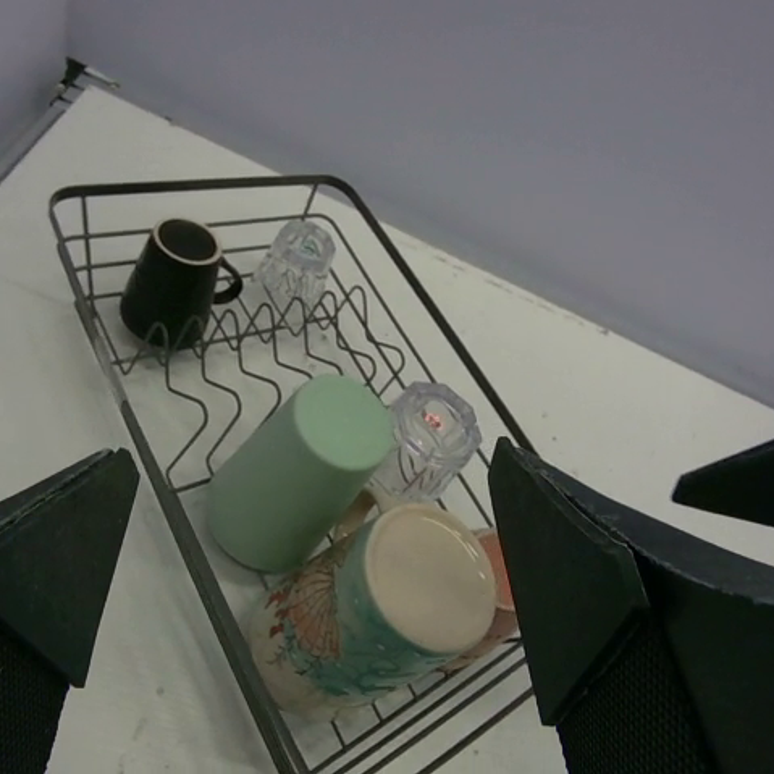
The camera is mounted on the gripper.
Q: If a robot sorting these two by position mixed up its rule and ordered them right-to-left instead of left-to-right, which comes first, the cream patterned mug at pixel x=387, y=622 or the dark brown mug at pixel x=173, y=278?
A: The cream patterned mug
Q: Assuming grippers parked at each side edge of the image and the closer one picks things up, will the right gripper pick up the dark brown mug at pixel x=173, y=278?
A: No
